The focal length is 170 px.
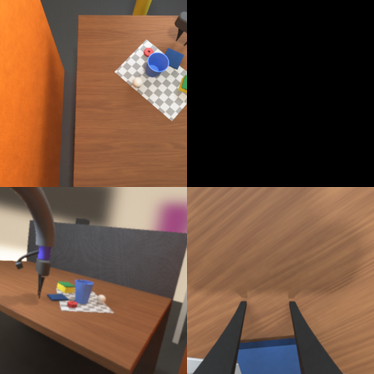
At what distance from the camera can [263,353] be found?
0.17 m

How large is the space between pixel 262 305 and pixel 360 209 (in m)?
0.11

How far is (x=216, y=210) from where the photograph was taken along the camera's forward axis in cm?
11.7

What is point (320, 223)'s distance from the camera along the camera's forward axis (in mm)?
126

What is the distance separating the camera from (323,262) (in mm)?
140

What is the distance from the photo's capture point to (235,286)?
0.477 ft

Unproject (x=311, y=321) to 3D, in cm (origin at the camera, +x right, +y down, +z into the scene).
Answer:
(3.0, 4.1, 16.7)

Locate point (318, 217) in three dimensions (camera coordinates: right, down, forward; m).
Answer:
(0.028, -0.046, 0.124)

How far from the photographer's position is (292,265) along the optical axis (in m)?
0.14

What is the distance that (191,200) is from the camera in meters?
0.11

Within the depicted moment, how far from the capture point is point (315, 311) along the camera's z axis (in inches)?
6.37

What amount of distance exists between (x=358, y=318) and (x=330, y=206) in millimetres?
109

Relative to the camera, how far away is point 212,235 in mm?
125

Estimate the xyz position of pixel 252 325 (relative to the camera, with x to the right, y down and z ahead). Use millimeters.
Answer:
(-28, 45, 166)

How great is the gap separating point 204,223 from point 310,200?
0.08 meters
